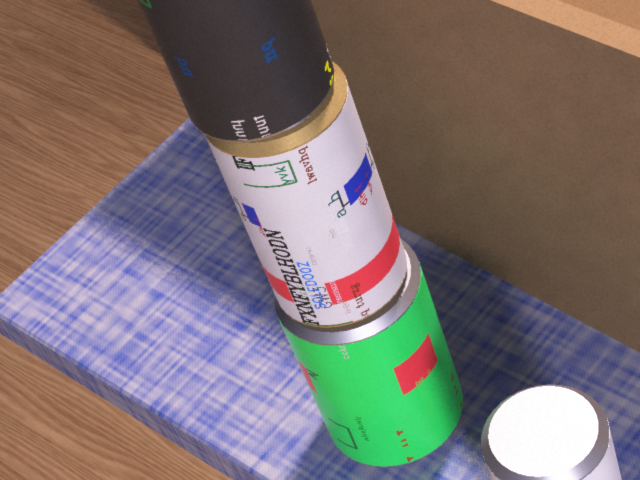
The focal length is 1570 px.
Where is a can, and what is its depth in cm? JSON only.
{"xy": [383, 377], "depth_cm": 76.2}
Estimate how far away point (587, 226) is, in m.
0.78
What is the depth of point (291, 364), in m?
0.89
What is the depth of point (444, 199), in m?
0.87
